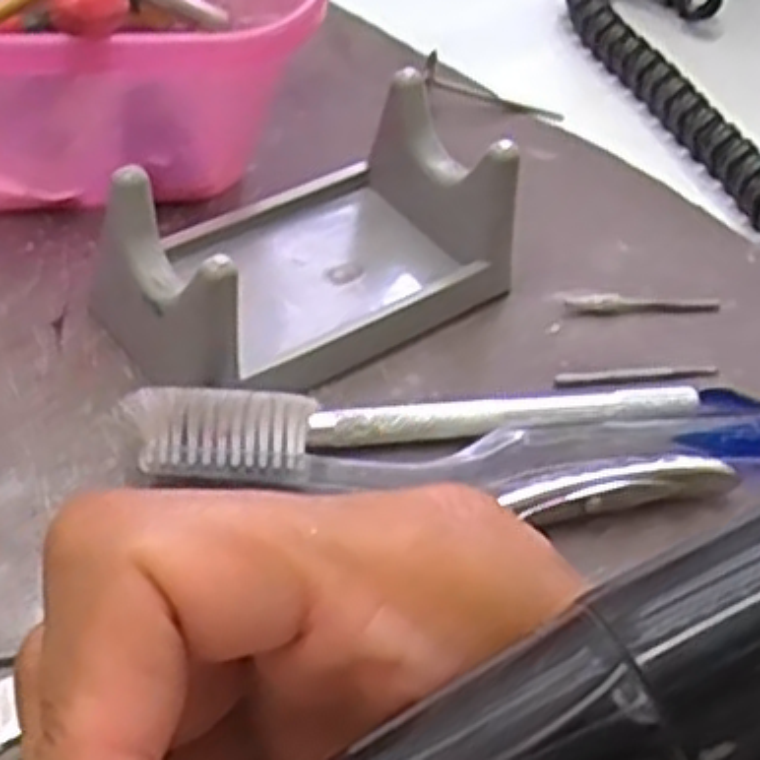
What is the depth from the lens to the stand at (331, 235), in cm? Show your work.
Edges: (90, 308), (518, 159)
Actual size across the line of sight ≈ 10.9 cm
Size in pixels = √((518 - 90)² + (308 - 159)²) = 453 px
Focal length ≈ 1180 px
Depth = focal length · actual size / size in pixels = 1180 · 10.9 / 453 = 28.4 cm
